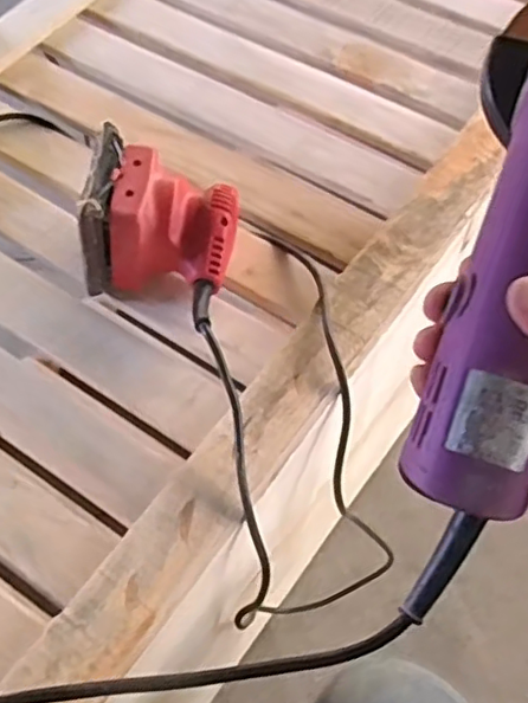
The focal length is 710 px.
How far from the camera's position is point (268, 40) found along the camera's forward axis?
2.906ft

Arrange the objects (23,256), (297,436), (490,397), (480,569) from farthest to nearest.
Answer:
(480,569), (23,256), (297,436), (490,397)

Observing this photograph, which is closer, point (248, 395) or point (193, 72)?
point (248, 395)

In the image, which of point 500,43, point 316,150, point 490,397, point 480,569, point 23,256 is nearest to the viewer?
point 490,397

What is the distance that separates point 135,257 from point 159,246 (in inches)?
0.96

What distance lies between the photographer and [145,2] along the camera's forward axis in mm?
927

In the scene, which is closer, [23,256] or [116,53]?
[23,256]

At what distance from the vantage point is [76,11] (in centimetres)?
92.5

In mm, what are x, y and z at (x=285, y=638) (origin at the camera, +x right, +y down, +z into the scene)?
(32, 415, 990)

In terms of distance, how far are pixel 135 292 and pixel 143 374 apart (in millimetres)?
86

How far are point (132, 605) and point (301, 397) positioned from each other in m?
0.215

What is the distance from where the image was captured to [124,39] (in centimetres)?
89.0

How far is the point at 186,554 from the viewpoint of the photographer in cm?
51.9

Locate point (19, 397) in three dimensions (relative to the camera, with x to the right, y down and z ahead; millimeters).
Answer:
(-213, 41, 613)

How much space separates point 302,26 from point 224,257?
0.410 meters

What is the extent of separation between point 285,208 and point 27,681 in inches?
19.30

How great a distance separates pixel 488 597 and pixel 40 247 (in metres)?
0.802

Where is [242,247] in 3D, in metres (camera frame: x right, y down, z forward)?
(-0.022, -0.099, 0.709)

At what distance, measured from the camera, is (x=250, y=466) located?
0.564 m

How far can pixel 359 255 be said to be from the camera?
2.242 ft

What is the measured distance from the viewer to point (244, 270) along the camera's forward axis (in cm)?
69.3

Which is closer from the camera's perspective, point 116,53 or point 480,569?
point 116,53

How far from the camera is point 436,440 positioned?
303mm
